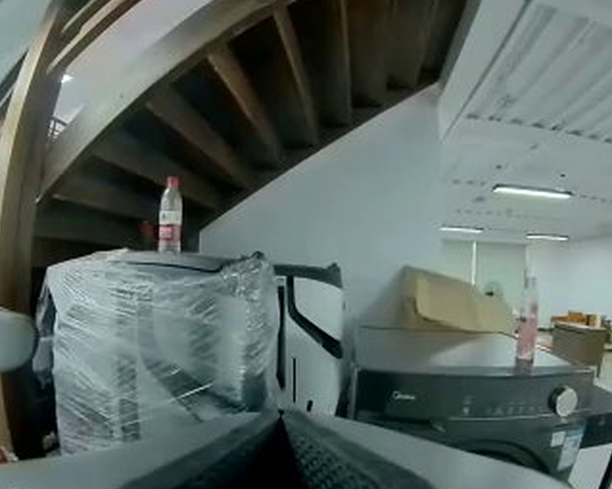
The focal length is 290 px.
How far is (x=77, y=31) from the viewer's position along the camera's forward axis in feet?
2.947

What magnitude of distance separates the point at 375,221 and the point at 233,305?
151.2 cm

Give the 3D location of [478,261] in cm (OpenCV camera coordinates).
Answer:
(332.0, 28.7, 520.7)

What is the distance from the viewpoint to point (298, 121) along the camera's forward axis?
5.533 feet

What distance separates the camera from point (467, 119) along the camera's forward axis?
2.570 metres

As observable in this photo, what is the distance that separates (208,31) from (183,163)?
817 millimetres

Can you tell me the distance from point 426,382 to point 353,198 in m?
1.604

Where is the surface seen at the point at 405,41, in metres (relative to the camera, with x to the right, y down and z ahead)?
(0.590, -1.184, 1.498)

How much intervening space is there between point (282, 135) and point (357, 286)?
1142mm

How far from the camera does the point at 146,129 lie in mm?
1120

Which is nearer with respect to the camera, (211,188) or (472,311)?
(472,311)

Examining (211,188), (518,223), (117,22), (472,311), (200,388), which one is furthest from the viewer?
(518,223)

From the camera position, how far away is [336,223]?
80.21 inches

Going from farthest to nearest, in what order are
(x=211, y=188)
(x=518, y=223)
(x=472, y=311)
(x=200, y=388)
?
(x=518, y=223)
(x=211, y=188)
(x=472, y=311)
(x=200, y=388)

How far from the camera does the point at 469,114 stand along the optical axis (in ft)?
8.272

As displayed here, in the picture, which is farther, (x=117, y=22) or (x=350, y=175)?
(x=350, y=175)

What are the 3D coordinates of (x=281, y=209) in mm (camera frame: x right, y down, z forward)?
(-176, -249, 2072)

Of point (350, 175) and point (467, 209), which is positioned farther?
point (467, 209)

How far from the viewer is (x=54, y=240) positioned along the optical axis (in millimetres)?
1209

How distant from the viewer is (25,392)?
0.774 m

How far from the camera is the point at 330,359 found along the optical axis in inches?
57.45

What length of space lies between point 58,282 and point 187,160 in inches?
37.89

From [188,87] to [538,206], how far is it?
17.116 ft
